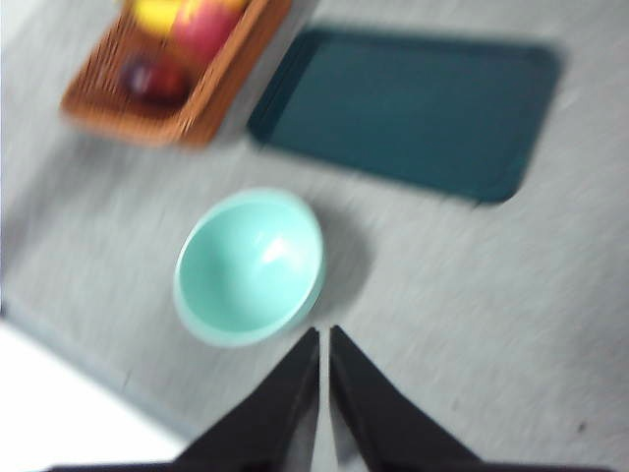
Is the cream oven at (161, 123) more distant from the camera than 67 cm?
No cream oven in view, so I can't say.
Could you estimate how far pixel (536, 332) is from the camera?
29.9 cm, roughly.
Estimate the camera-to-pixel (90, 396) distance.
Roughly 39.3 cm.
